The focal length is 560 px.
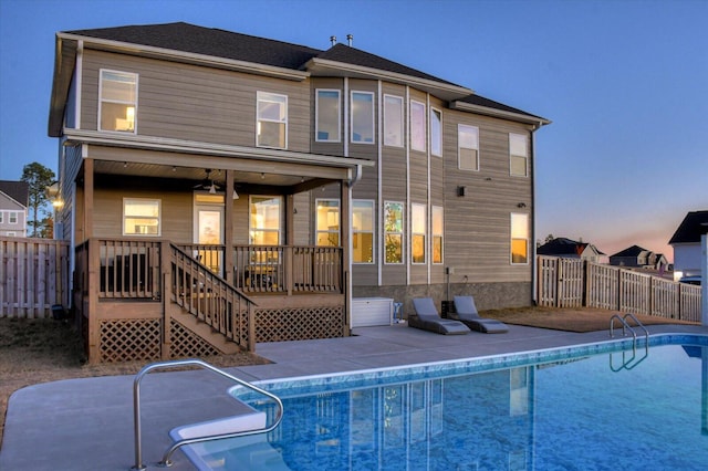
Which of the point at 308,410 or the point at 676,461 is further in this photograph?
the point at 308,410

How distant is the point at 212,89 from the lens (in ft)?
46.2

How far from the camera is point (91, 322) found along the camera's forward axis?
913 cm

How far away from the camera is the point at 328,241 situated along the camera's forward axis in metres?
15.4

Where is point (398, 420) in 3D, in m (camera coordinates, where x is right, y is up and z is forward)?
(0.57, -2.37, 7.20)

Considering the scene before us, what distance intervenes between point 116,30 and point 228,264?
6974mm

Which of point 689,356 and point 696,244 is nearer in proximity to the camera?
point 689,356

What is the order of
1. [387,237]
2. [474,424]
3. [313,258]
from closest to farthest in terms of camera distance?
1. [474,424]
2. [313,258]
3. [387,237]

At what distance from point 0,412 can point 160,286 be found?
147 inches

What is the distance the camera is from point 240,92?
47.2ft

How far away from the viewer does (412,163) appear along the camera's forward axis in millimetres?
16109

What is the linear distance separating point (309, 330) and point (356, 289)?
312cm

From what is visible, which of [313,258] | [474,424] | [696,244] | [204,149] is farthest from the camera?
[696,244]

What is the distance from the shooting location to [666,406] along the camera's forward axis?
801cm

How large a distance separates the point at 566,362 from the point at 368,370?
450 cm

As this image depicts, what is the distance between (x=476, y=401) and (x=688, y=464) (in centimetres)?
288

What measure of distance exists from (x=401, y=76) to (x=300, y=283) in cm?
650

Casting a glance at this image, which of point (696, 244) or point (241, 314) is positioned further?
point (696, 244)

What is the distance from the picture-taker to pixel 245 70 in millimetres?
14312

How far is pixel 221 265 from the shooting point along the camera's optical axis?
1434cm

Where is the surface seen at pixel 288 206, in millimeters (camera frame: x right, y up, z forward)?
(-1753, 781, 14984)

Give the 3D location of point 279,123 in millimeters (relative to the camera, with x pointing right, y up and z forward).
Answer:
(-1980, 2977, 14914)

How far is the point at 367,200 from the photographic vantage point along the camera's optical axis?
608 inches
